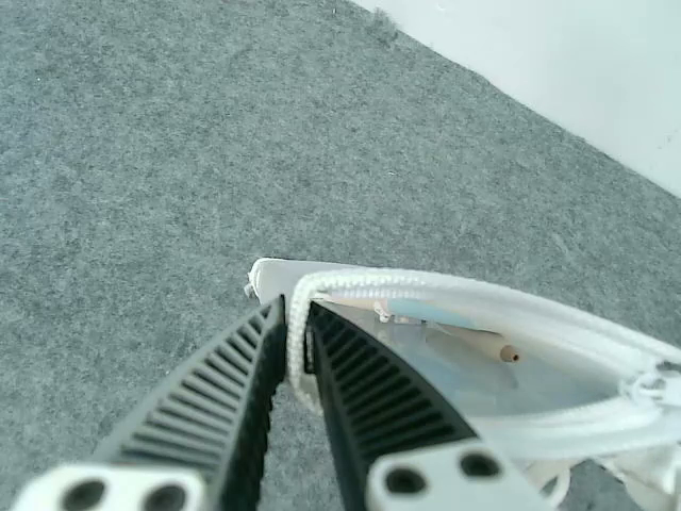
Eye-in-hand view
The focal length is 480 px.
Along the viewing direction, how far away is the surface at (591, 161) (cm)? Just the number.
39.6

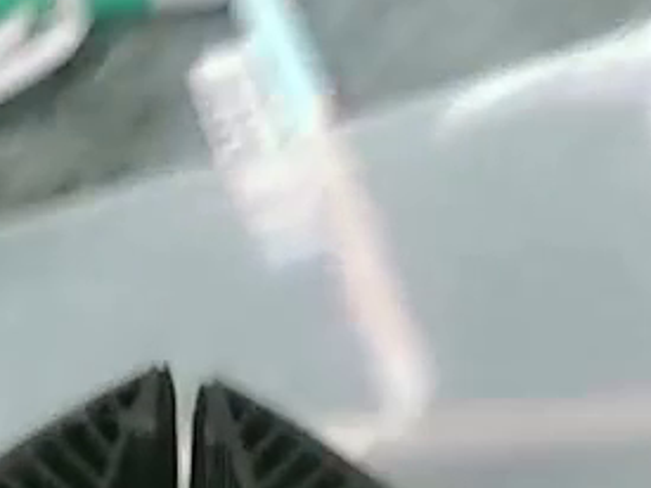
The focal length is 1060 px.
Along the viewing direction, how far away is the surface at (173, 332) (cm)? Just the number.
24.6

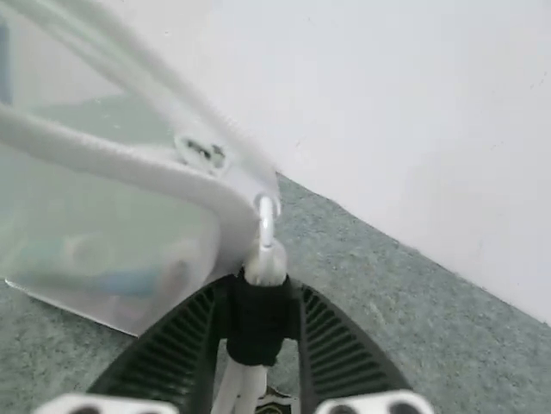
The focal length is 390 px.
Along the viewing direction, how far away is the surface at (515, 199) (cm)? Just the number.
35.2

